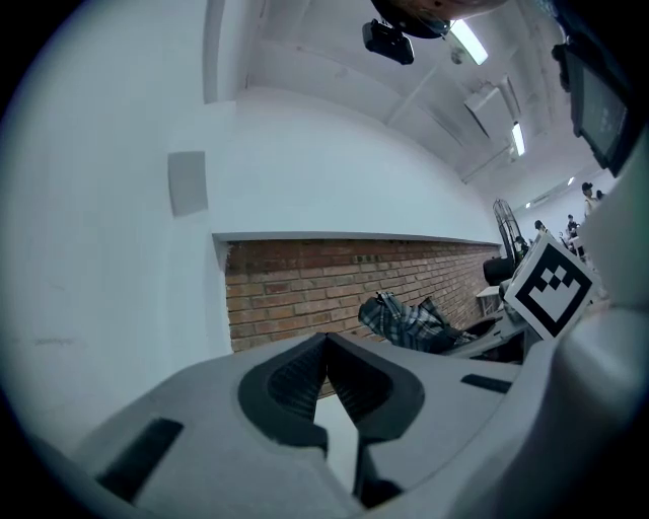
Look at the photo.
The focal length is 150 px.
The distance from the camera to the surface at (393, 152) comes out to 52.1 inches.
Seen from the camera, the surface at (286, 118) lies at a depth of 35.4 inches.
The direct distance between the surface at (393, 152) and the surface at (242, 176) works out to 58.6 inches.
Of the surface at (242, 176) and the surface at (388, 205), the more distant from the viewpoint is the surface at (388, 205).
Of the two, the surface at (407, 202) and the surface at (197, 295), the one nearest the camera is the surface at (197, 295).
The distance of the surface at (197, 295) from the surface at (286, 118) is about 51.0 inches.
